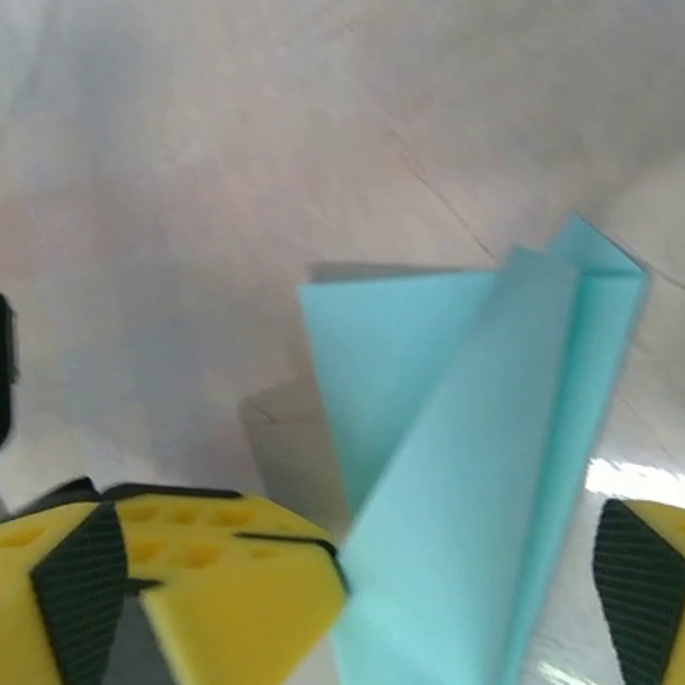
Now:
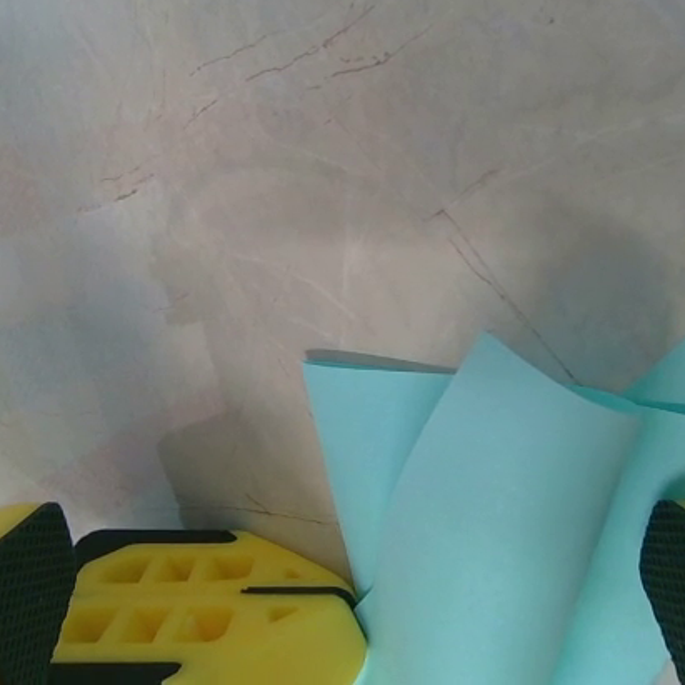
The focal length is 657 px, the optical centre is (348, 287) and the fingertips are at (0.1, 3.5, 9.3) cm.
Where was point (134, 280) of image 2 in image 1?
[177, 227]
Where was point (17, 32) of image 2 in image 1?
[99, 36]
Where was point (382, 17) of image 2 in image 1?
out of view
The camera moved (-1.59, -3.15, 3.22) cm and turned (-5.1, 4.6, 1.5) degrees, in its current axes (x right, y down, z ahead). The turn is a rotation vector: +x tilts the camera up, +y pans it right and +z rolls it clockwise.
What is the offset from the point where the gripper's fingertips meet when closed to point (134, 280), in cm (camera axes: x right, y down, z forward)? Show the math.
In image 1: (177, 227)
Lens distortion: small
Without the rotation = (177, 227) rotated by (5.1, -4.6, -1.5) degrees = (114, 171)
Shift in y = 171 − 280 = -109 px
Pixels from centre = 171 − 287 = -116 px
Depth = (focal length × move down − pixels from centre × move ahead) / shift = (657 × (-3.15) − (-116) × 3.22) / (-109) = (-2069.55 − (-373.52)) / (-109) = -1696.03 / (-109) = 15.6 cm
Right of the camera = (x − centre x) × depth / focal length = (134 − 348) × 15.6 / 657 = -5.1 cm
Down from the camera = (y − centre y) × depth / focal length = (280 − 287) × 15.6 / 657 = -0.2 cm
Offset = (right, down, depth) − fingertips = (-5.1, -0.2, 15.6) − (0.1, 3.5, 9.3) = (-5.2, -3.7, 6.3) cm
If I closed now, would that point be between the fingertips? no
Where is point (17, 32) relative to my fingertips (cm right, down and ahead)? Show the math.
In image 1: (99, 36)
Lens distortion: small
Without the rotation = (99, 36) rotated by (5.1, -4.6, -1.5) degrees = (17, -36)
Shift in y = -36 − 32 = -68 px
Pixels from centre = -36 − 287 = -323 px
Depth = (focal length × move down − pixels from centre × move ahead) / shift = (657 × (-3.15) − (-323) × 3.22) / (-68) = (-2069.55 − (-1040.06)) / (-68) = -1029.49 / (-68) = 15.1 cm
Right of the camera = (x − centre x) × depth / focal length = (17 − 348) × 15.1 / 657 = -7.6 cm
Down from the camera = (y − centre y) × depth / focal length = (32 − 287) × 15.1 / 657 = -5.9 cm
Offset = (right, down, depth) − fingertips = (-7.6, -5.9, 15.1) − (0.1, 3.5, 9.3) = (-7.7, -9.4, 5.8) cm
If I closed now, would that point be between the fingertips? no
